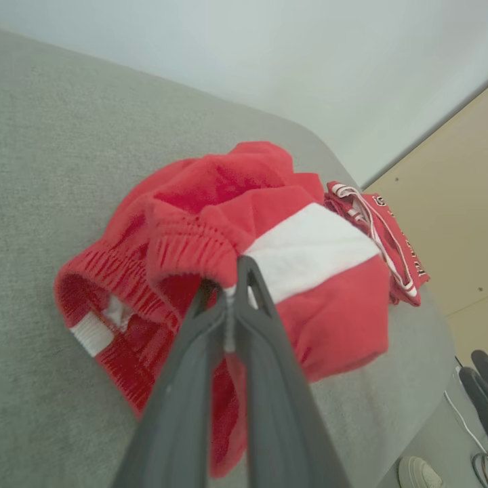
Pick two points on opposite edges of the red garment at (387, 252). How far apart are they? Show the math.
True size ≈ 16.1 cm
Edges: (341, 183), (420, 300)
Size in pixels = √((420 - 341)² + (300 - 183)²) = 141 px
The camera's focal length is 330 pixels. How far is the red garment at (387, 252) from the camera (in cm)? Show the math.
Depth = focal length × true size / size in pixels = 330 × 16.1 / 141 = 37.7 cm
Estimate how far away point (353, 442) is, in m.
0.264
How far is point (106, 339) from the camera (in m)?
0.164
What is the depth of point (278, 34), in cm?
58.8
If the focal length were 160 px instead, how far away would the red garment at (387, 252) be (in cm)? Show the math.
Depth = focal length × true size / size in pixels = 160 × 16.1 / 141 = 18.3 cm
